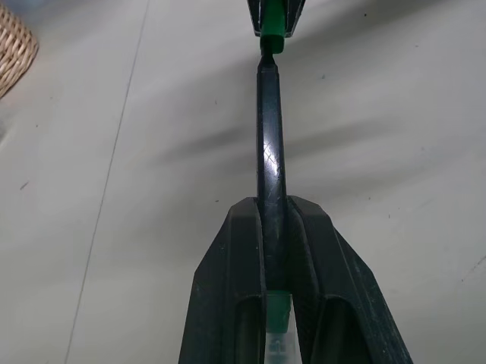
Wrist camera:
Question: the cap near (x=270, y=34) further than 200 mm from cam
Return a boolean.
Answer: False

Question: How far is the marker near (x=270, y=151) from me, looking through this camera? I need it in millimetres.
Answer: 99 mm.

Question: How far is the point at (x=148, y=149) from where the picture was taken? I need it in millimetres.
Answer: 257 mm.

Question: The cap near (x=270, y=34) from the point at (x=124, y=160), distance? I need it in millimetres.
Answer: 194 mm.

